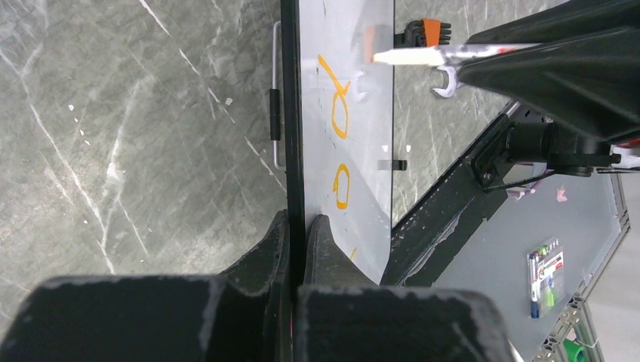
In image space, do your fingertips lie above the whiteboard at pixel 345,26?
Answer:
no
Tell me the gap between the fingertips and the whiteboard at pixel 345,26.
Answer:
4.3 in
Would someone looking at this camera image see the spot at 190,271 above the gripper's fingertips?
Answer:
no
